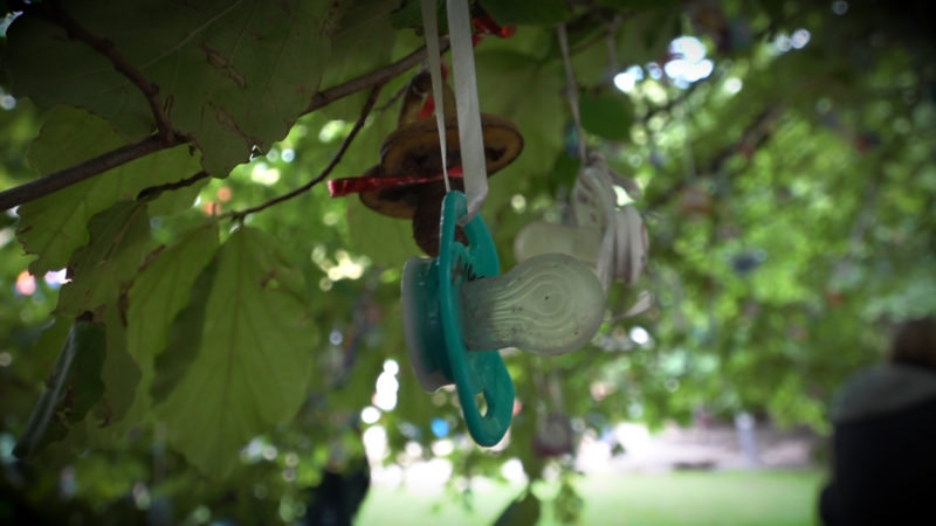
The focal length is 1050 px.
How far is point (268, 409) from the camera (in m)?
0.265
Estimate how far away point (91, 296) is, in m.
0.204
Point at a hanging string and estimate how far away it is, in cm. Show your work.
Location: (572, 94)
Edges: (561, 23), (584, 165)
Size in the image = sqrt((584 - 561)^2 + (165 - 23)^2) = 144 px
Real size ≈ 3.4 cm
Depth = focal length * real size / size in the image = 1050 * 3.4 / 144 = 24.8 cm
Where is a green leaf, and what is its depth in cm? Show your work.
Location: (242, 357)
Edges: (207, 471), (277, 247)
Size in the image = sqrt((277 - 207)^2 + (471 - 247)^2) = 235 px
Real size ≈ 5.9 cm
Depth = focal length * real size / size in the image = 1050 * 5.9 / 235 = 26.4 cm
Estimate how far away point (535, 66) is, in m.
0.291
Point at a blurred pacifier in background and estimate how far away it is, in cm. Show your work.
Location: (596, 229)
Edges: (570, 209), (649, 298)
Size in the image = sqrt((649 - 570)^2 + (298 - 209)^2) = 119 px
Real size ≈ 2.8 cm
Depth = focal length * real size / size in the image = 1050 * 2.8 / 119 = 24.7 cm
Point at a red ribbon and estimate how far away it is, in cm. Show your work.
Location: (384, 182)
Edges: (329, 188), (461, 173)
Size in the image = sqrt((461 - 329)^2 + (188 - 173)^2) = 133 px
Real size ≈ 2.7 cm
Depth = focal length * real size / size in the image = 1050 * 2.7 / 133 = 21.3 cm
